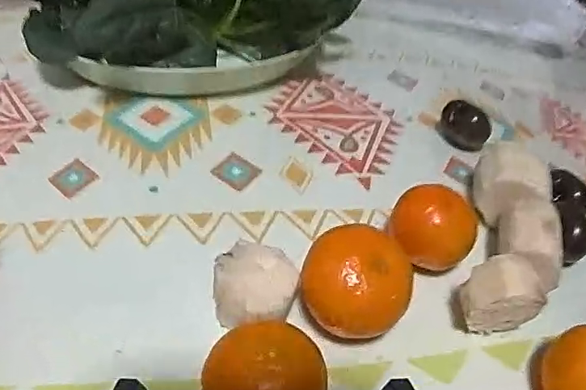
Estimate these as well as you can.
Estimate the orange near x=356, y=275's real width, not how big it looks in the image. Measure in centimeters. A rough figure will do. -> Just about 3 centimeters.
Distance of the orange near x=356, y=275 from the lens? Measure in centimeters. A rough figure will do. -> That's 14 centimeters.
